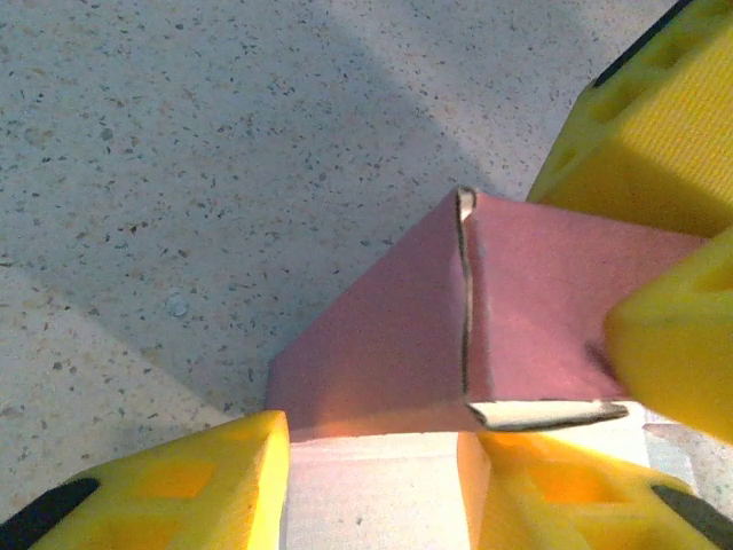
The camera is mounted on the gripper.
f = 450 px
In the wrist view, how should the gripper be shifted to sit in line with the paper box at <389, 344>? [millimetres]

3 to the right, then 28 up

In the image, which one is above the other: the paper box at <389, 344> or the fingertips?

the paper box at <389, 344>

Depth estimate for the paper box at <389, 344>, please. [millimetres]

75

